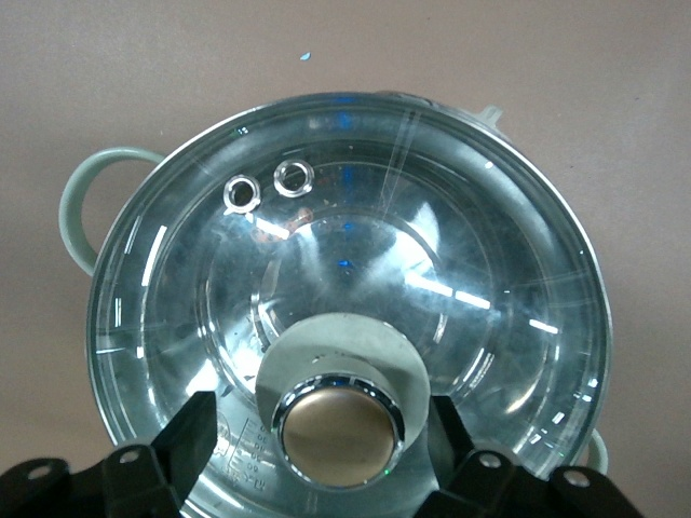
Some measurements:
<question>The spot at (x=175, y=189) vs the spot at (x=430, y=56), which is nearer the lens?</question>
<answer>That's the spot at (x=175, y=189).</answer>
<question>whats closer to the camera the copper knob seen at (x=337, y=432) or the spot at (x=248, y=188)</question>
<answer>Pretty sure it's the copper knob seen at (x=337, y=432).</answer>
<question>which of the spot at (x=322, y=87) and the spot at (x=405, y=150) does the camera see from farther away</question>
<answer>My answer is the spot at (x=322, y=87).</answer>
<question>The spot at (x=606, y=89): less than 5 inches from camera? True or false?</question>
<answer>false</answer>
<question>In three-dimensional space, how far apart are the copper knob seen at (x=337, y=432) and the spot at (x=322, y=87)? No need to be exact.</question>
<answer>About 9 inches apart.</answer>
<question>For this image, determine the depth of the spot at (x=147, y=111). No need to be exact.</question>
<answer>Its depth is about 12 inches.</answer>
